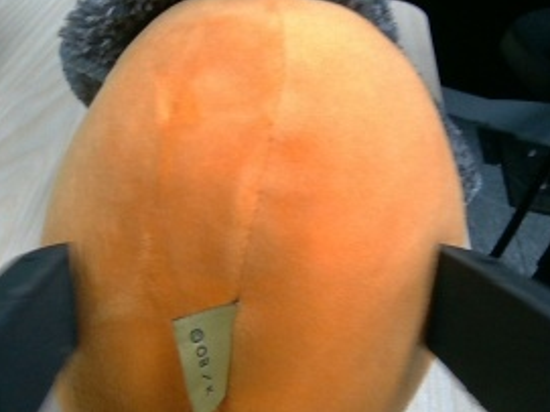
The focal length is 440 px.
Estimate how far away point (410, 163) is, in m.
0.083
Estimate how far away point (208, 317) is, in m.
0.079
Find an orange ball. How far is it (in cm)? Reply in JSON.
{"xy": [258, 197], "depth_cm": 7.6}
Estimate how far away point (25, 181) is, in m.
0.228
